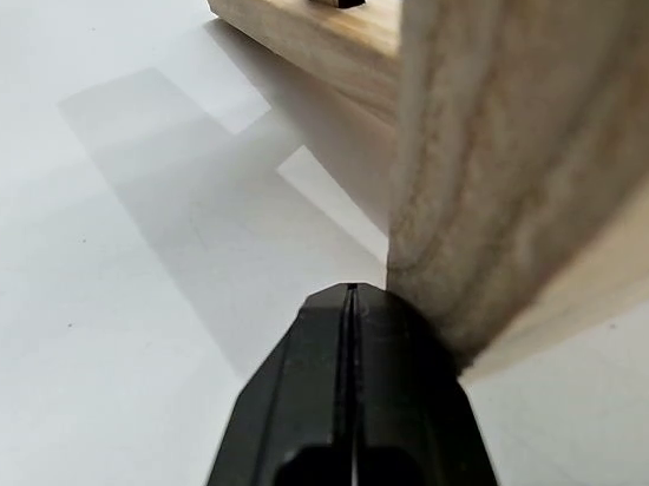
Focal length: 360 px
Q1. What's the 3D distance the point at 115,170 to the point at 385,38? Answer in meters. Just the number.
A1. 0.125

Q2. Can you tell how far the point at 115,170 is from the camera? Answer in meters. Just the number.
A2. 0.166

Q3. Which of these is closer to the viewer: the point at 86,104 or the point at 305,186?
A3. point at 305,186

